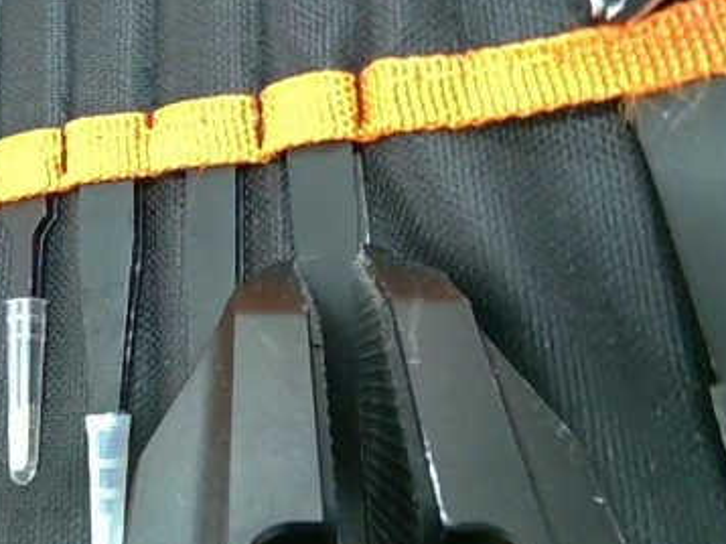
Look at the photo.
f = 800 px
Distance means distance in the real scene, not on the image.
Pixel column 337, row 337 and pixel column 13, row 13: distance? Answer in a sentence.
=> distance from pixel column 337, row 337 to pixel column 13, row 13 is roughly 2.9 inches
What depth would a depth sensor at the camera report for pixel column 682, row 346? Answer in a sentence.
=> From where the picture was taken, pixel column 682, row 346 is about 3.7 inches away.
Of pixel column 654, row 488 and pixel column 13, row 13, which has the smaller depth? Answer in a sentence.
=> Of pixel column 654, row 488 and pixel column 13, row 13, nearest the camera position is pixel column 654, row 488.
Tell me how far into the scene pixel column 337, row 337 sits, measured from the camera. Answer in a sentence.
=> Relative to the camera, pixel column 337, row 337 sits at a depth of 4.0 inches.
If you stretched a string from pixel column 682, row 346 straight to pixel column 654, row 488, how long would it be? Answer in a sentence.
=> Pixel column 682, row 346 and pixel column 654, row 488 sit about 0.6 inches from each other.
